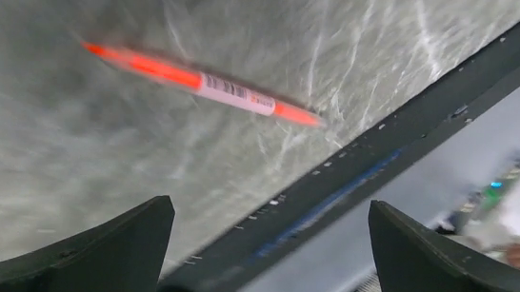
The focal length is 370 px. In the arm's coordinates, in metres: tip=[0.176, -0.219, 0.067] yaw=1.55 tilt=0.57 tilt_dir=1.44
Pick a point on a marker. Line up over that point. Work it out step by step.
Marker: at (202, 84)
Spot straight below the gripper: (204, 110)
Offset right in the image: about 0.001 m
Offset up in the image: about 0.023 m
Image right, in the arm's axes = (cos(yaw), sin(yaw)) = (cos(1.55), sin(1.55)) = (0.021, 1.000)
Image up, in the arm's axes = (-sin(yaw), cos(yaw)) = (-1.000, 0.021)
Move = offset right * image right + offset up * image up = 0.001 * (0.021, 1.000) + 0.023 * (-1.000, 0.021) = (-0.023, 0.001) m
Goal = tip + move = (0.176, -0.219) + (-0.023, 0.001) = (0.153, -0.218) m
Length of the move = sqrt((-0.023)^2 + 0.001^2) = 0.023 m
Already lined up (within 0.02 m)? 0.023 >= 0.02, so no
